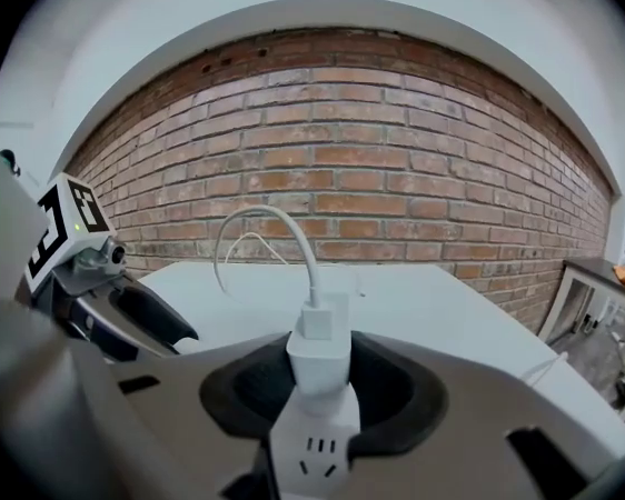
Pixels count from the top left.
Camera-to-point at (206, 170) range? Tell me briefly.
I'd say 0.415 m.
the depth at the point at (448, 296)? Tell me briefly.
It's roughly 0.253 m from the lens.
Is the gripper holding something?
Yes, a white charger.
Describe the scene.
A gripper with dark fingertips holds a white charger with a cable attached, right by a white power strip. Behind it are a white table and a red brick wall. On the left is another device carrying a cube with black-and-white markers, and a grey floor shows at the far right.
For the point at (443, 303) and the charger at (318, 349), which is farther from the camera? Tell me briefly.
It would be the point at (443, 303).
How far from the camera would you say the point at (403, 170) is? Tell me briefly.
Depth: 0.363 m.
